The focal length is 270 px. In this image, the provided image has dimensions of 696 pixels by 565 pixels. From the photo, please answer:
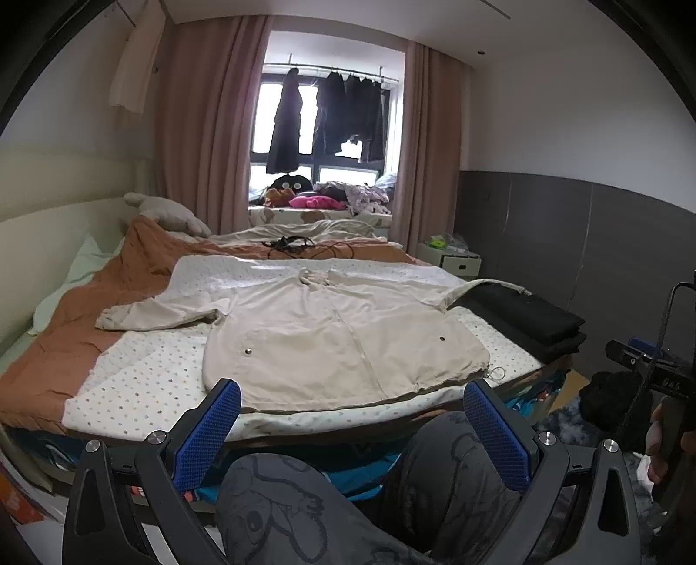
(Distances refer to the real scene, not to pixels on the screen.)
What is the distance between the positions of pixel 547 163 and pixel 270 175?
259.5 cm

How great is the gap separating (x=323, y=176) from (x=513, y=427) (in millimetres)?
3134

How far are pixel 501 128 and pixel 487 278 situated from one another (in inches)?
52.34

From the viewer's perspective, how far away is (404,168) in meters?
1.958

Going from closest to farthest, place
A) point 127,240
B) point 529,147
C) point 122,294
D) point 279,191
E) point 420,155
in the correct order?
point 122,294, point 127,240, point 529,147, point 420,155, point 279,191

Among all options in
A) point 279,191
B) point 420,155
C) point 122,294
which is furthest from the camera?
point 279,191

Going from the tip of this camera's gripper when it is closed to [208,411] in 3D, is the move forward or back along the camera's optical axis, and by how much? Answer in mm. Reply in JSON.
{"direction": "back", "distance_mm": 43}

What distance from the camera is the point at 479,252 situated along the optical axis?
6.799 ft

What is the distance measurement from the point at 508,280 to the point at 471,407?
206.0cm

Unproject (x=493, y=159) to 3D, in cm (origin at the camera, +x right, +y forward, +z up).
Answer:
(122.6, 180.6, 120.7)

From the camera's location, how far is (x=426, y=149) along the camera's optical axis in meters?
1.925

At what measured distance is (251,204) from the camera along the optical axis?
7.338ft

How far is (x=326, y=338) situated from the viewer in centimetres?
60.1

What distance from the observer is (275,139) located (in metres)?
1.975

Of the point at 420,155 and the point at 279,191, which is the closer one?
the point at 420,155

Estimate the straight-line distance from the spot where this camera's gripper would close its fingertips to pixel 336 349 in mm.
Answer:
434

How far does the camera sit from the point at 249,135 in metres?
1.591

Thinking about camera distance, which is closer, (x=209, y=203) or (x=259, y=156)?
(x=209, y=203)

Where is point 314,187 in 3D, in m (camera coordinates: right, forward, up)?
(-0.326, 2.280, 1.047)

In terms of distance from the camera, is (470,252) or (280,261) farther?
(470,252)

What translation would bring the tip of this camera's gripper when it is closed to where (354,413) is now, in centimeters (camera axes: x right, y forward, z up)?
(0.8, 28.5, -15.2)

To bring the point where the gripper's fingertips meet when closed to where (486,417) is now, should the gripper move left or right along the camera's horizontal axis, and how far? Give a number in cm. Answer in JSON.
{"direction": "right", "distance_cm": 5.3}

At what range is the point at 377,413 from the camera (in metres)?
0.426

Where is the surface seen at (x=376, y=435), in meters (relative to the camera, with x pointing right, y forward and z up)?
(0.049, 0.445, -0.247)

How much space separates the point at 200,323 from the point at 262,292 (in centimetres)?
28.5

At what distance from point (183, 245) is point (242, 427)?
3.519 ft

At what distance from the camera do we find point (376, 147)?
87.12 inches
